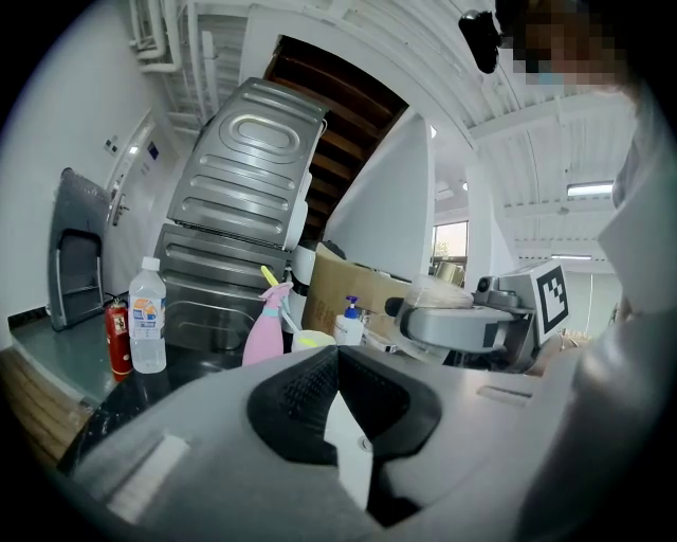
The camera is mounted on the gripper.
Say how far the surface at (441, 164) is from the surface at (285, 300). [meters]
2.410 metres

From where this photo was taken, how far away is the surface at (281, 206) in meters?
0.602 metres

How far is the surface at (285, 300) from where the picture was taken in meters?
0.342 metres

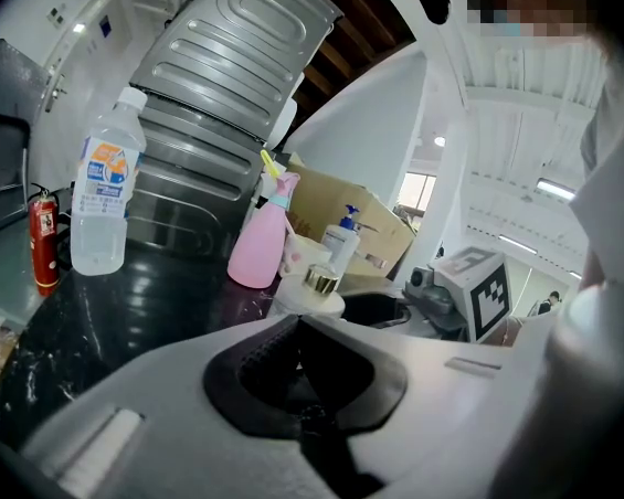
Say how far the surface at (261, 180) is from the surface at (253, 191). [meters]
0.097 metres

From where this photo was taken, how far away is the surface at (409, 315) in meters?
0.145 metres

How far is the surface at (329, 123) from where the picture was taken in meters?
1.518 metres

